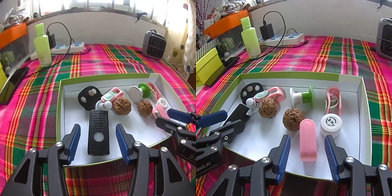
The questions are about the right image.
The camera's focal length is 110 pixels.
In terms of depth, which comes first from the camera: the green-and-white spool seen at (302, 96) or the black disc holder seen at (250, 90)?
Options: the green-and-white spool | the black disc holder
the green-and-white spool
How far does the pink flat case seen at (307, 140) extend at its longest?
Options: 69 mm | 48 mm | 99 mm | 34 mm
48 mm
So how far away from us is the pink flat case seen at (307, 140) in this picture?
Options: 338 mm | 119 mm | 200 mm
119 mm
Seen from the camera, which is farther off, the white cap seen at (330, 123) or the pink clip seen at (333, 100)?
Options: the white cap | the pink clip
the pink clip
